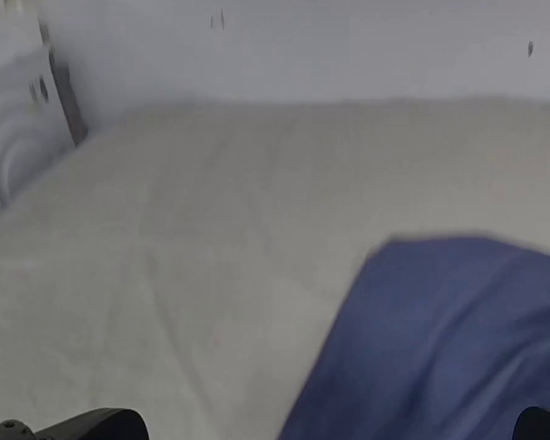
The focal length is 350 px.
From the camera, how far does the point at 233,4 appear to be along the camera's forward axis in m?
0.929

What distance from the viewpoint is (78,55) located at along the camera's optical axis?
1.085 metres

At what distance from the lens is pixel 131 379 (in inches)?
12.58

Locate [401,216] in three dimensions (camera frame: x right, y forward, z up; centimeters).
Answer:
(17.6, 46.2, 0.6)

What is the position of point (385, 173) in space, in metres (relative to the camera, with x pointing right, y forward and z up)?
(0.186, 0.566, 0.082)

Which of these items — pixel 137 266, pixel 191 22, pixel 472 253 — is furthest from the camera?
pixel 191 22

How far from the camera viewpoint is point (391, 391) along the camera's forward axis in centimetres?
26.9

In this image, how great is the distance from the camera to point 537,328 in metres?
0.269

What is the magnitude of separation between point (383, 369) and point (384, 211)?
25.1cm

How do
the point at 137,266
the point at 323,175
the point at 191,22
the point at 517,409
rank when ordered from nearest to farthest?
the point at 517,409 → the point at 137,266 → the point at 323,175 → the point at 191,22

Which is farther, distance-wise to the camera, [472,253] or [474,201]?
[474,201]

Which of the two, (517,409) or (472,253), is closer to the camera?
(517,409)

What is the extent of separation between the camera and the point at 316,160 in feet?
2.091

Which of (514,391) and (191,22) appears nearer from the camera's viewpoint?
(514,391)

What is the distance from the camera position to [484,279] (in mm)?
340

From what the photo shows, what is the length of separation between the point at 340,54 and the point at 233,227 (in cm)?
73.4

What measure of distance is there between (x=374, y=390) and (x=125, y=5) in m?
1.256

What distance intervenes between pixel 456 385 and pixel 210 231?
0.369 meters

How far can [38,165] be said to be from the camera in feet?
3.209

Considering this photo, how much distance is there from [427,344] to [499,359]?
0.242ft

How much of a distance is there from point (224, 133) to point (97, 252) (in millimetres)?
440

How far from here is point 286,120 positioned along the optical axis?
855 millimetres

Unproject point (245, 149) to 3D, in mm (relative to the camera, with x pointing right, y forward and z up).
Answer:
(-64, 720, 146)
